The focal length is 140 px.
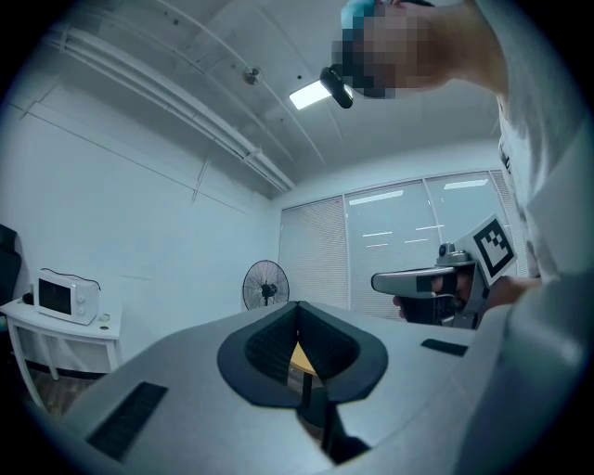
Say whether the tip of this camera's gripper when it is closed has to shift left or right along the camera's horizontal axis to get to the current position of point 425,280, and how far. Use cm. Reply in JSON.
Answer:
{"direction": "right", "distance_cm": 13.8}

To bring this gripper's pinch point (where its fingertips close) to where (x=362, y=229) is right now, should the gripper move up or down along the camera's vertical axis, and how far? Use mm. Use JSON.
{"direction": "up", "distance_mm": 133}

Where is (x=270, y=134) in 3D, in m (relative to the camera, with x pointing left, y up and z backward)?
(0.446, 1.629, -1.960)

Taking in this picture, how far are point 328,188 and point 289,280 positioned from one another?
1.615 meters

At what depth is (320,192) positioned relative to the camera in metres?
2.270

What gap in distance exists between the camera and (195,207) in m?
1.515

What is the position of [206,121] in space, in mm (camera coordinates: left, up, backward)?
(1067, 1337, -1184)

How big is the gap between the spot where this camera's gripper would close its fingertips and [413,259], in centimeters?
185.7

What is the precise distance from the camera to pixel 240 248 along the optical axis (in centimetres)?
206.5

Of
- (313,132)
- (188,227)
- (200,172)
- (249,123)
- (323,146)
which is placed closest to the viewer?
(188,227)

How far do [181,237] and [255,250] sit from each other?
1179 millimetres

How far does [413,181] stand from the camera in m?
1.524

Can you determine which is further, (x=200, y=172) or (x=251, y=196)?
(x=251, y=196)

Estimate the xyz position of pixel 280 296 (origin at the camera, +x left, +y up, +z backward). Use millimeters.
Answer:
(232, -816, -1777)

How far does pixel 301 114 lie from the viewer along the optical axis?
2.016 meters

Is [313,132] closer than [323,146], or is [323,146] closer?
[313,132]

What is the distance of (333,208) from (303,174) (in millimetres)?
1000

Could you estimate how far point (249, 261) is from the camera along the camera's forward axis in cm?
216.4

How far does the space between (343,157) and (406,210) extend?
1.396 m

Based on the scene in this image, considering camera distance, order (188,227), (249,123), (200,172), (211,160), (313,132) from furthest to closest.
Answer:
(313,132)
(249,123)
(211,160)
(200,172)
(188,227)

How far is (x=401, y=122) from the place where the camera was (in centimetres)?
177.6

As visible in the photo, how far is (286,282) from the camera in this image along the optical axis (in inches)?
70.65

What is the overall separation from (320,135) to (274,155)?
103.7 cm

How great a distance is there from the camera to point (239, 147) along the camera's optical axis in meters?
1.628

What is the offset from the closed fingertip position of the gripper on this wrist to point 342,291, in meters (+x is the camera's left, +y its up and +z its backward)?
(-0.571, -0.676, -1.585)

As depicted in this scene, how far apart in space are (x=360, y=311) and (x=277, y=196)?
2.453 metres

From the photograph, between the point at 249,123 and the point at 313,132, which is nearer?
the point at 249,123
